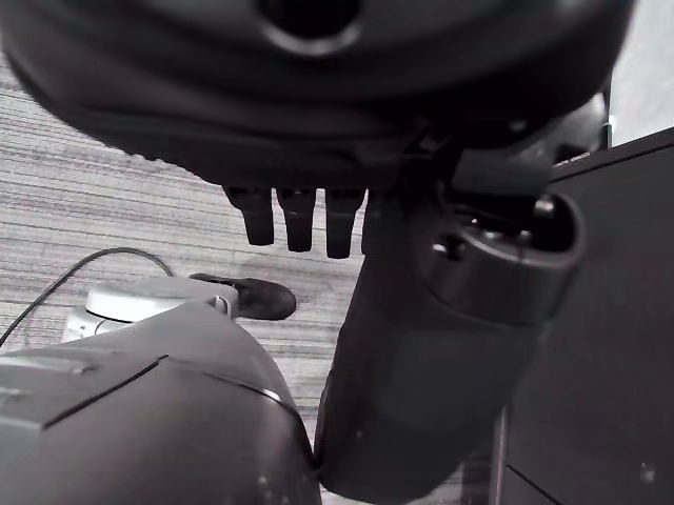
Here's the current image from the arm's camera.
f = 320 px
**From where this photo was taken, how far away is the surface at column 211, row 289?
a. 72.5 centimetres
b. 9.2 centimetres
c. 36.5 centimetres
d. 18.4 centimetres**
c.

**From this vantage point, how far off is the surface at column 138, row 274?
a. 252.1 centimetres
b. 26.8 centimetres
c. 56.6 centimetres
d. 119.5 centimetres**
c.

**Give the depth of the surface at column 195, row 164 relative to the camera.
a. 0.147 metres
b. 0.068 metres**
b.

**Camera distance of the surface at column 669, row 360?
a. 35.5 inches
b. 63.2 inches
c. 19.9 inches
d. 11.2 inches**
d.

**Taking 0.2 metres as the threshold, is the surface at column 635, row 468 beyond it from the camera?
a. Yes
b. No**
a.

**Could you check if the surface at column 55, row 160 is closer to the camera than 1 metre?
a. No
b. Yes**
b.

